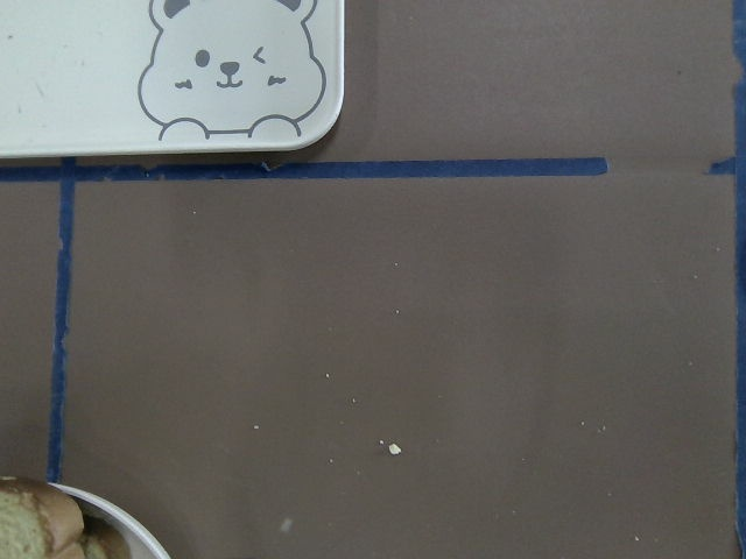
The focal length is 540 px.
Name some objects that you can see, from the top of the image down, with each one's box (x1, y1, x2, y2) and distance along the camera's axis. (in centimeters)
1. white bear tray: [0, 0, 344, 157]; 33.8 cm
2. blue tape strip: [0, 157, 608, 182]; 30.3 cm
3. blue tape strip: [47, 158, 76, 482]; 33.8 cm
4. bread slice: [0, 477, 84, 559]; 27.2 cm
5. white bowl: [52, 483, 170, 559]; 29.8 cm

